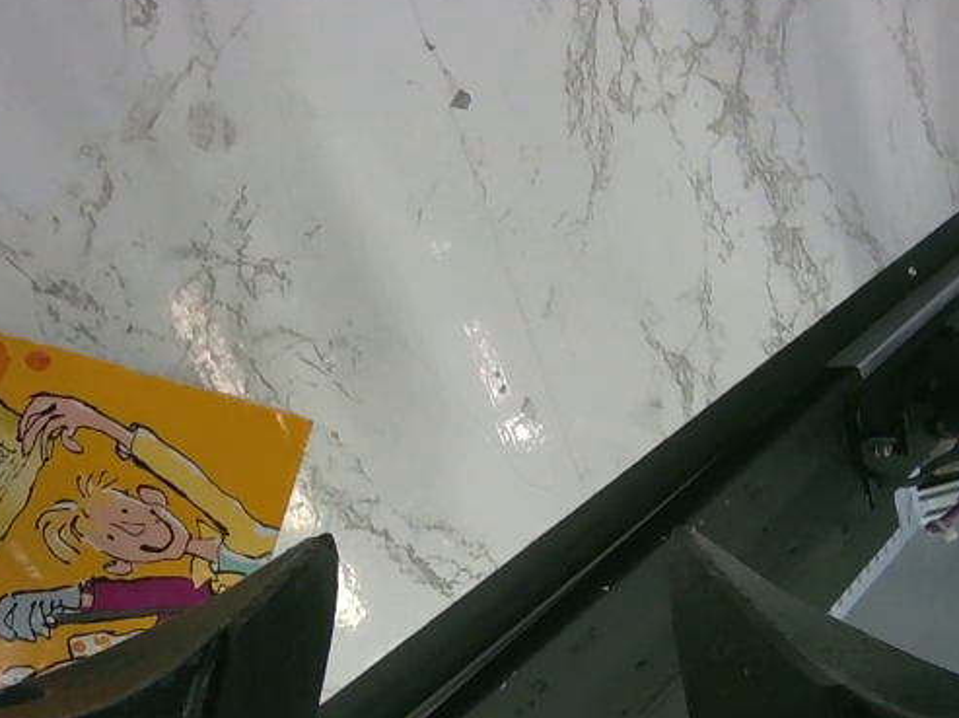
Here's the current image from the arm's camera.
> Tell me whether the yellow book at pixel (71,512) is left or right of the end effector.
left
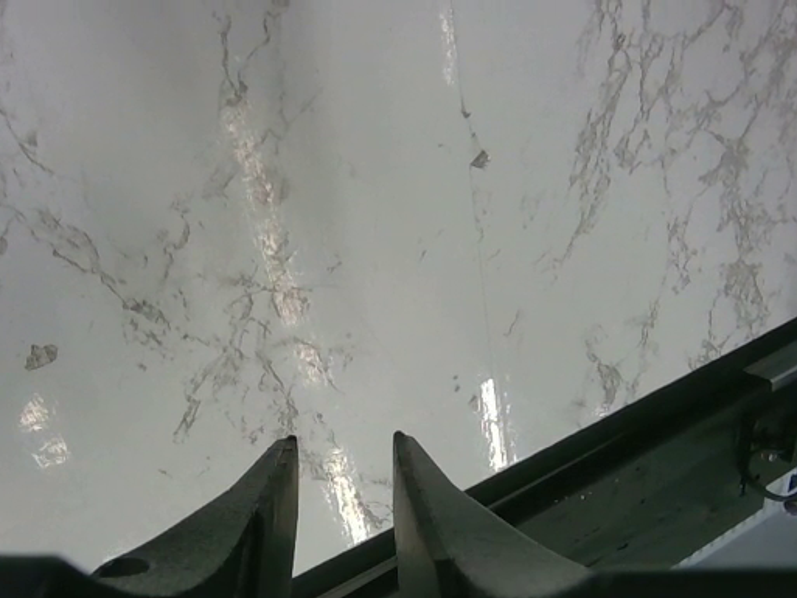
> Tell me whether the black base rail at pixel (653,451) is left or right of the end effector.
right
